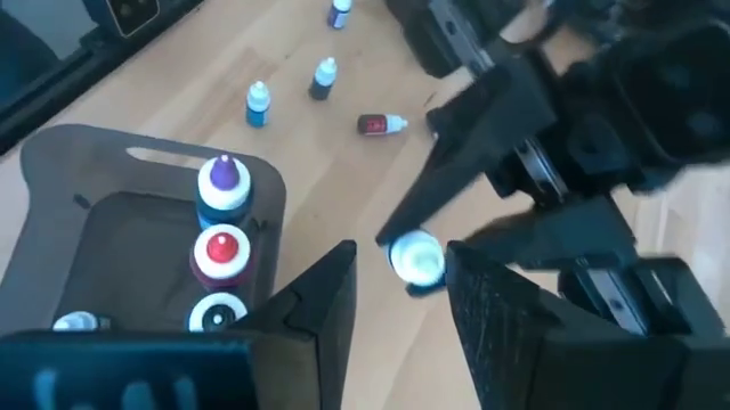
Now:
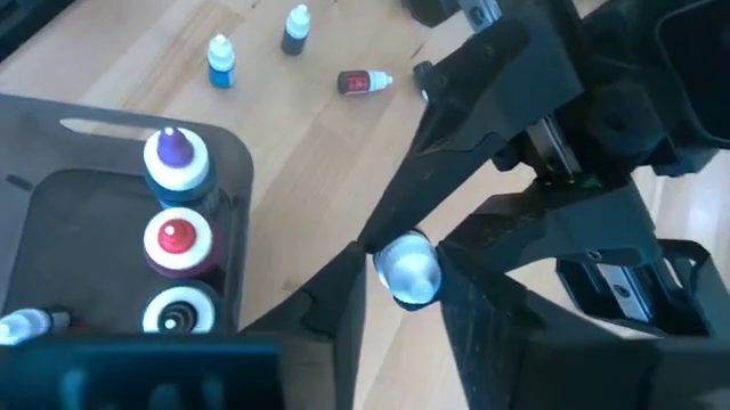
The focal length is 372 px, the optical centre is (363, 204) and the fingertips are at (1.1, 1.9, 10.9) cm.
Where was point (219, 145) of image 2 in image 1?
[256, 173]
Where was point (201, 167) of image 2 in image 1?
[244, 191]
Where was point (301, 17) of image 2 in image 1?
[329, 68]
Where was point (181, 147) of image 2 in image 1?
[232, 172]
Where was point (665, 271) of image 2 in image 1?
[653, 284]
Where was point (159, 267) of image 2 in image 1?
[202, 275]
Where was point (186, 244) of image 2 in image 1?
[230, 255]
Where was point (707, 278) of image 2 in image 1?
[685, 284]
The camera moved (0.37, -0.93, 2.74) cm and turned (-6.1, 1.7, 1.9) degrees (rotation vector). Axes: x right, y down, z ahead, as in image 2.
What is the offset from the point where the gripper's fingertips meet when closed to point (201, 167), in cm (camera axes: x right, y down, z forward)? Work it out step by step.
Match in image 1: (244, 191)
Lens distortion: small
Corrected for the turn = (244, 191) rotated by (6.1, -1.7, -1.9) degrees = (230, 155)
Parallax in x = 230 - 201 = 29 px
Pixels from centre = 230 - 363 = -133 px
Depth = (focal length * move right - pixels from centre * move ahead) / parallax = (372 * 0.37 - (-133) * 2.74) / 29 = (137.64 - (-364.42)) / 29 = 502.06 / 29 = 17.3 cm
Right of the camera = (x - centre x) * depth / focal length = (201 - 363) * 17.3 / 372 = -7.5 cm
Down from the camera = (y - centre y) * depth / focal length = (167 - 204) * 17.3 / 372 = -1.7 cm
Offset = (right, down, depth) - fingertips = (-7.5, -1.7, 17.3) - (1.1, 1.9, 10.9) = (-8.6, -3.6, 6.4) cm
Between the fingers? no
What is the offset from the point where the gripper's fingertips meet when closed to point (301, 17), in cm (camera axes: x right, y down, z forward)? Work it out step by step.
Match in image 1: (329, 68)
Lens distortion: small
Corrected for the turn = (329, 68) rotated by (6.1, -1.7, -1.9) degrees = (311, 22)
Parallax in x = 311 - 301 = 10 px
Pixels from centre = 311 - 363 = -52 px
Depth = (focal length * move right - pixels from centre * move ahead) / parallax = (372 * 0.37 - (-52) * 2.74) / 10 = (137.64 - (-142.48)) / 10 = 280.12 / 10 = 28.0 cm
Right of the camera = (x - centre x) * depth / focal length = (301 - 363) * 28.0 / 372 = -4.7 cm
Down from the camera = (y - centre y) * depth / focal length = (17 - 204) * 28.0 / 372 = -14.1 cm
Offset = (right, down, depth) - fingertips = (-4.7, -14.1, 28.0) - (1.1, 1.9, 10.9) = (-5.8, -16.0, 17.1) cm
Between the fingers? no
